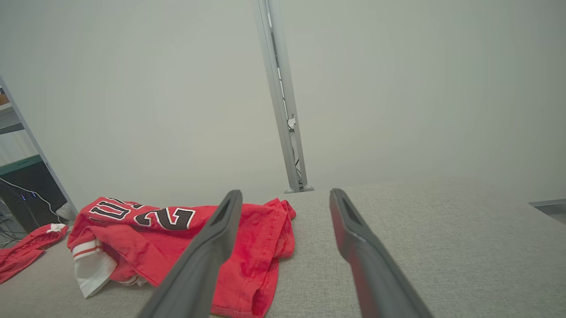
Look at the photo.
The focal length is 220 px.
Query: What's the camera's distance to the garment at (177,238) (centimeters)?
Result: About 30.5 centimeters.
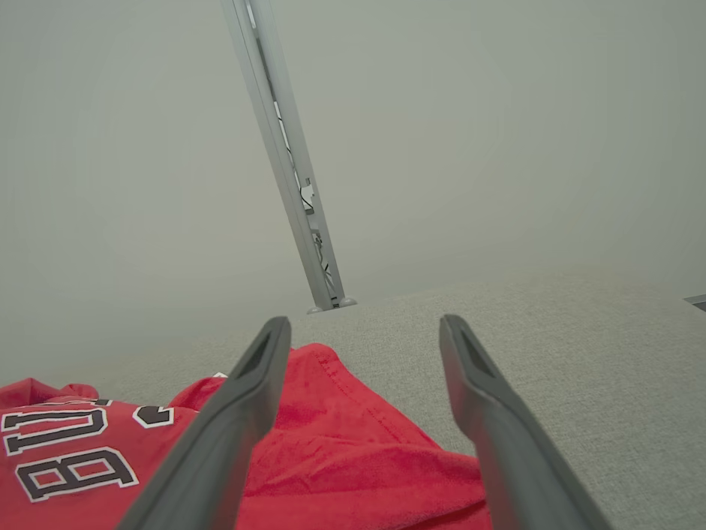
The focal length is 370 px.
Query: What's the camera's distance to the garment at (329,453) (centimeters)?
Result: About 20.8 centimeters.
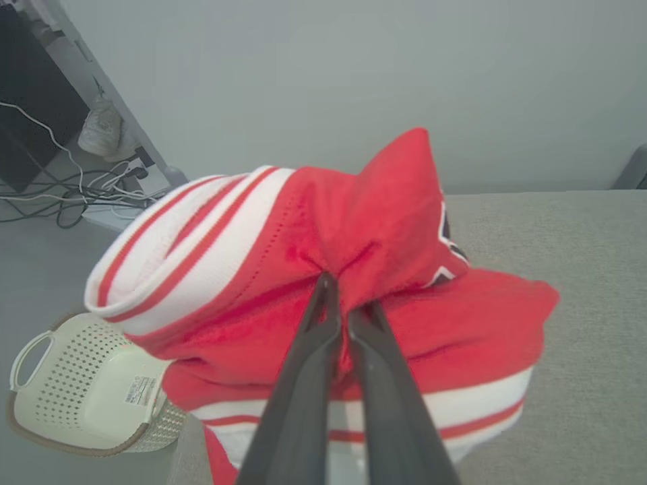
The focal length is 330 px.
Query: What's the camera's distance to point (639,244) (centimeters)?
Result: About 29.4 centimeters.
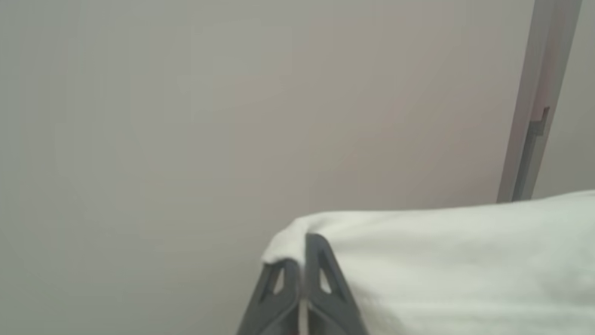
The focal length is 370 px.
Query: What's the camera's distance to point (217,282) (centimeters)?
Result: About 33.8 centimeters.
